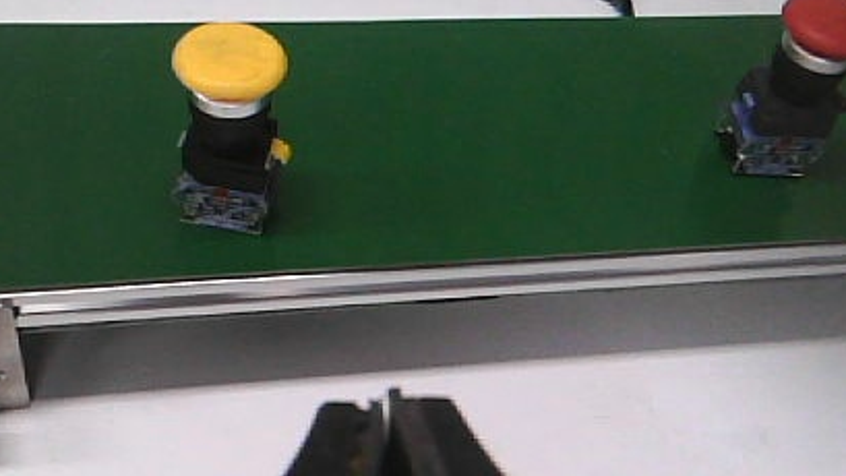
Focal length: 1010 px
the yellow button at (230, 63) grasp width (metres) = 0.04
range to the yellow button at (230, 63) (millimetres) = 338
